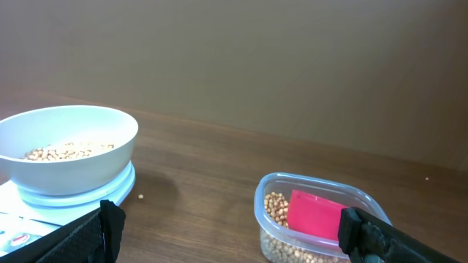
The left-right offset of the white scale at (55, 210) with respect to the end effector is 21.3 cm left.
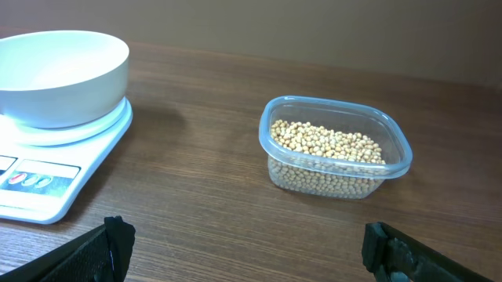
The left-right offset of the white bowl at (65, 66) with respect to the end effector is 26.5 cm left.
